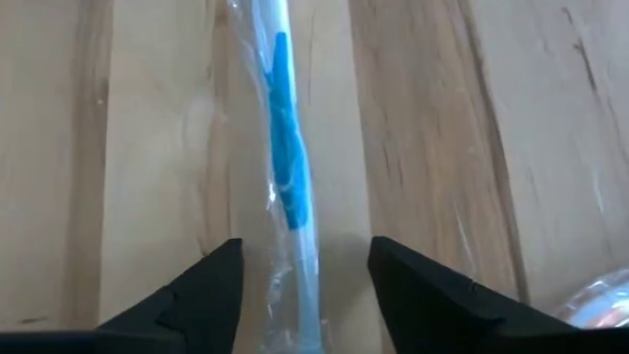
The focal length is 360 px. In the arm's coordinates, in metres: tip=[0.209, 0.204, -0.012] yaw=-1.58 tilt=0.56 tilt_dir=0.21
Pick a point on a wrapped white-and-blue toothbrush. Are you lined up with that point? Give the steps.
Wrapped white-and-blue toothbrush: pixel (283, 155)
Spot straight below the gripper: (314, 249)
Offset right in the picture ≈ -0.008 m
Offset up in the picture ≈ 0.028 m
Picture right, in the arm's axes = (cos(yaw), sin(yaw)) = (cos(-1.58), sin(-1.58)) = (-0.009, -1.000)
Picture up, in the arm's axes = (-sin(yaw), cos(yaw)) = (1.000, -0.009)
Move = offset right × picture right + offset up × picture up = -0.008 × (-0.009, -1.000) + 0.028 × (1.000, -0.009) = (0.028, 0.008) m
Goal = tip + move = (0.209, 0.204) + (0.028, 0.008) = (0.237, 0.212) m
Length of the move = √(0.028² + 0.008²) = 0.029 m
Lined up (within 0.02 m)? 0.029 ≥ 0.02, so no
